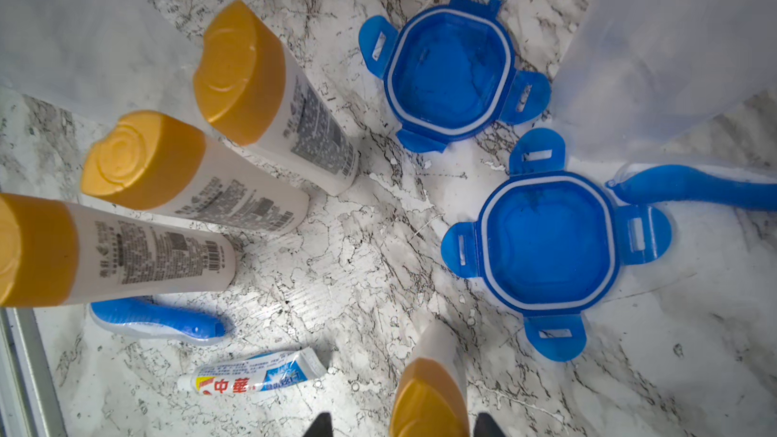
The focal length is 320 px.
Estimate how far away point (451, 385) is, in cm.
10.0
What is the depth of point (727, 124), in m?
0.195
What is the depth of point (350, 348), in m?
0.220
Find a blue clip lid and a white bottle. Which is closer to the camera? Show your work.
Blue clip lid: at (456, 85), depth ≈ 21.8 cm
White bottle: at (259, 101), depth ≈ 11.7 cm
Compare the depths: 11.7 < 21.8
Closer: white bottle
